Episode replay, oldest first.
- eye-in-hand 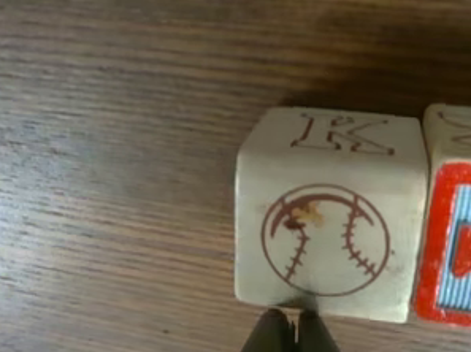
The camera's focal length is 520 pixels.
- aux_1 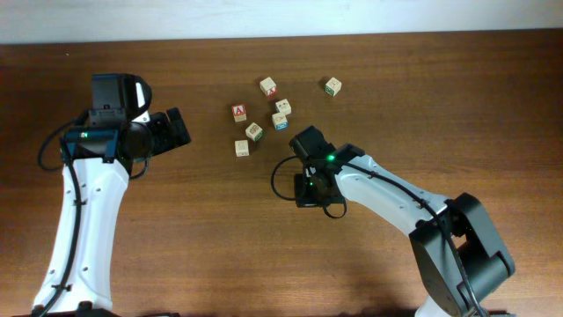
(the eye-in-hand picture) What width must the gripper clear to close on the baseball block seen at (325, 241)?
About 30 mm.
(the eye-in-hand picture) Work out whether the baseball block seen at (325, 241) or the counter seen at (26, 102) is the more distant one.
The counter.
